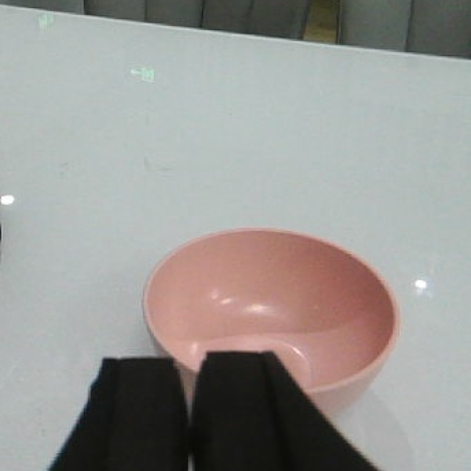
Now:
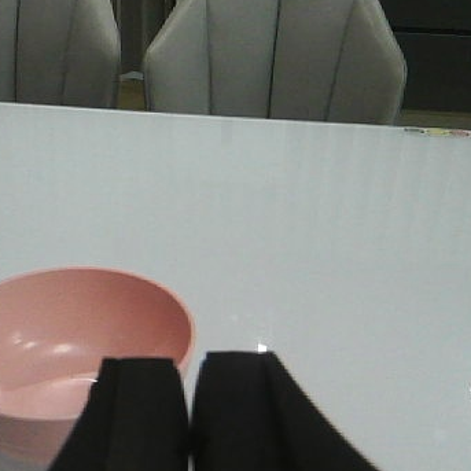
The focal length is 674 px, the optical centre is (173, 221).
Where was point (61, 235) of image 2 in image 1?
[251, 181]
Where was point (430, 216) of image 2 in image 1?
out of view
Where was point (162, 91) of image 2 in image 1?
[358, 17]
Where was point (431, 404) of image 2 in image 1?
out of view
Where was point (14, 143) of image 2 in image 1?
[206, 75]
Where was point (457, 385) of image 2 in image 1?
out of view
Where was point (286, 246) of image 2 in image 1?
out of view
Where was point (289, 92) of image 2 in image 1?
out of view
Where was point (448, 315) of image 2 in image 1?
out of view
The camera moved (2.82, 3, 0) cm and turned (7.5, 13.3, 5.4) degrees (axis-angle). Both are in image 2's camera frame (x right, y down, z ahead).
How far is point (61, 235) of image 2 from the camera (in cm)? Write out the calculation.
Same point in image 1: (251, 181)
Lens distortion: small
Corrected for the turn = (251, 181) rotated by (-7.5, -13.3, -5.4) degrees = (94, 270)
Parallax in y = 270 − 235 = 35 px
Pixels from centre = 270 − 221 = 49 px
Depth = (focal length × move down − pixels from centre × move ahead) ÷ parallax = (674 × 3 − 49 × 0) ÷ 35 = (2022 − 0) ÷ 35 = 2022 ÷ 35 = 57.8 cm
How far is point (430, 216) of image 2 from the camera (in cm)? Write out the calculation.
Same point in image 1: out of view, so can't triangulate
Depth ≈ 63.1 cm
